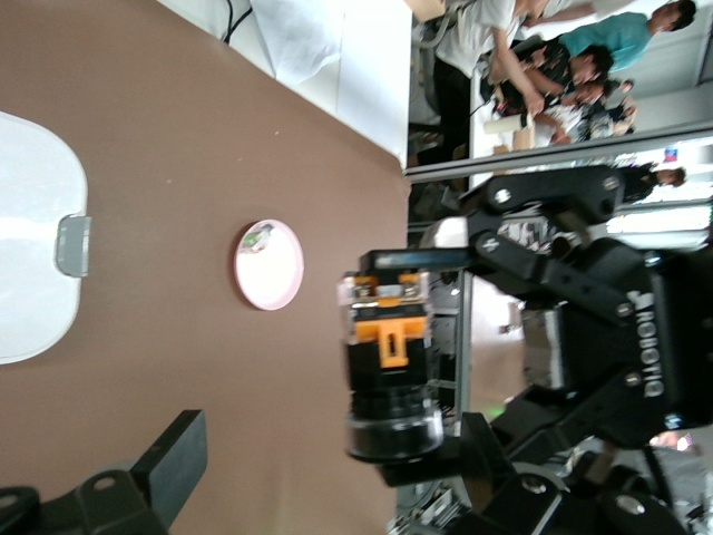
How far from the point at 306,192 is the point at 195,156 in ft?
0.97

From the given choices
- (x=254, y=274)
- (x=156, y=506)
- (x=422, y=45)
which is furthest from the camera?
(x=422, y=45)

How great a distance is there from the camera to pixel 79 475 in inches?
23.14

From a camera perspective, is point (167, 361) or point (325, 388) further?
point (325, 388)

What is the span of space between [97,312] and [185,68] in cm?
43.3

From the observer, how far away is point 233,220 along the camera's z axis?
2.686ft

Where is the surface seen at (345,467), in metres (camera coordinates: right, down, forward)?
(-0.036, 0.502, 1.106)

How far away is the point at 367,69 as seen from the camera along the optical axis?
48.53 inches

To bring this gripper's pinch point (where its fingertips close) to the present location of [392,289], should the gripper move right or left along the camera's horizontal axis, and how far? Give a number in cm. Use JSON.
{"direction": "right", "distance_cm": 2.1}

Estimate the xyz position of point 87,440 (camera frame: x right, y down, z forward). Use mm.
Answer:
(-380, 235, 597)

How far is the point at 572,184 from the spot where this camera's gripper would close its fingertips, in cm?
13.3

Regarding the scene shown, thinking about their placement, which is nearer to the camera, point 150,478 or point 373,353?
point 150,478

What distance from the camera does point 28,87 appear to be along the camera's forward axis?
54.8 centimetres

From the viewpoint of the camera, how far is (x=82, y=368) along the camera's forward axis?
59.4 centimetres

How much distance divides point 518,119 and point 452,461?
226.7 cm

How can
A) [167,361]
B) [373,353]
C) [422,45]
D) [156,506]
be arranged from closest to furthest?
[156,506] → [373,353] → [167,361] → [422,45]

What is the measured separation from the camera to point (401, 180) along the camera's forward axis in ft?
4.53

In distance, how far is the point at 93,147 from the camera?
2.002ft

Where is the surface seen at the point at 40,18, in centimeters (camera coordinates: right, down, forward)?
(-41.7, -33.1, 56.1)

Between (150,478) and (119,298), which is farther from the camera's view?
(119,298)

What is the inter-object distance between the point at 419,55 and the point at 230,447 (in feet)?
7.41

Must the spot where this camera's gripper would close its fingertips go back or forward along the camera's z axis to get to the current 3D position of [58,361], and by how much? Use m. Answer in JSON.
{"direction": "forward", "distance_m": 0.405}

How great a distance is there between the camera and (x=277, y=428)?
2.971 feet

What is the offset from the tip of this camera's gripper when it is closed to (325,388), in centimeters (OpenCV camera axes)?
(-7.2, 21.7, 87.6)

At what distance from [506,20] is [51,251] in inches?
91.30

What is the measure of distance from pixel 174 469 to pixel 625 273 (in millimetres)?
170

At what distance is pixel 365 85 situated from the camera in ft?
4.02
